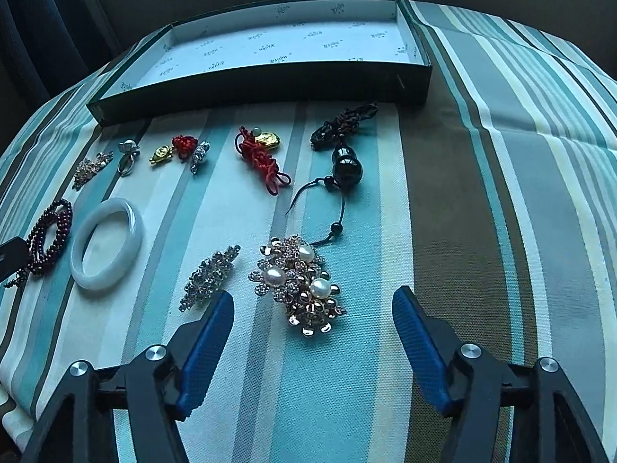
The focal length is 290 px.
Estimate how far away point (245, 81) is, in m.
0.20
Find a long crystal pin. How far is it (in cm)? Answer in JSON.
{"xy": [211, 276], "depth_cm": 13.8}
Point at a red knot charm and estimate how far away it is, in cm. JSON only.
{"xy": [258, 160], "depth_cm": 17.2}
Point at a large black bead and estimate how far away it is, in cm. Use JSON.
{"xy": [347, 162], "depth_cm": 15.7}
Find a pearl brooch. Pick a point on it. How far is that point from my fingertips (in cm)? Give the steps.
Where the fingertips would meet: at (315, 300), depth ~ 12.9 cm
Pearl brooch: at (298, 283), depth ~ 12.3 cm
Ahead = object depth - fingertip depth = 12.3 - 12.9 = -0.6 cm
Right of the fingertips ~ -0.7 cm
Down from the fingertips ~ -0.9 cm
Total distance = sqrt(ahead**2 + right**2 + down**2) = sqrt((-0.6)**2 + (-0.7)**2 + (-0.9)**2) = 1.3 cm
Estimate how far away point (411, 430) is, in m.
0.09
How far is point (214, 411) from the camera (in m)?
0.11
